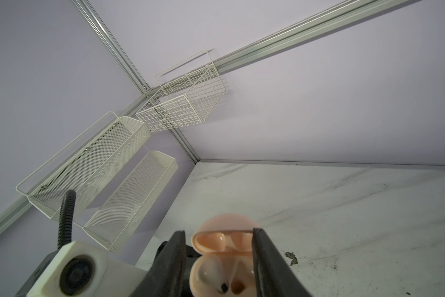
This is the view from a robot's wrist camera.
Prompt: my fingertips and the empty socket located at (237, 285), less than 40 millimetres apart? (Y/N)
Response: Y

